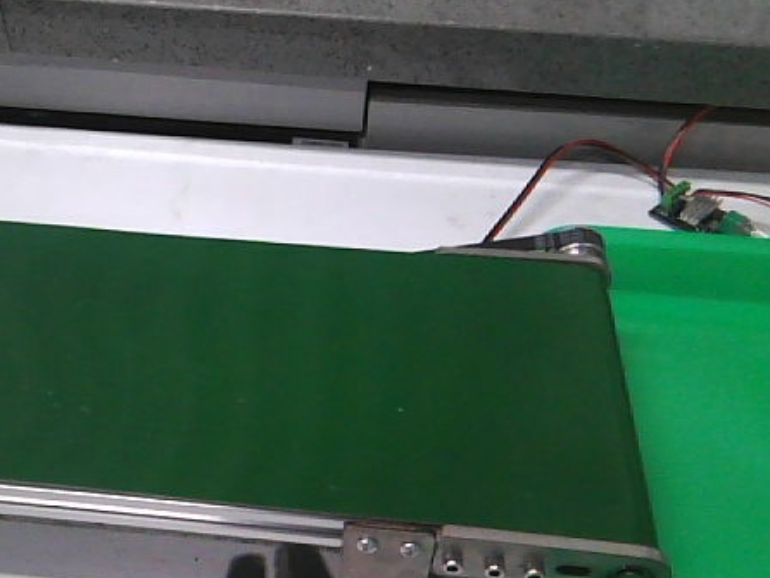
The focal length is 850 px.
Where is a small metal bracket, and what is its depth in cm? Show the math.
Location: (387, 556)
Edge pixels: (341, 566), (427, 575)
Apparent size = √((427 - 341)² + (575 - 566)²) = 86 px
Actual size ≈ 3.2 cm
Distance from the camera = focal length · actual size / apparent size = 850 · 3.2 / 86 = 31.6 cm
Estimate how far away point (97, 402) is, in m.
0.339
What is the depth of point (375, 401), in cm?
33.9
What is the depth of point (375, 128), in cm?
56.2
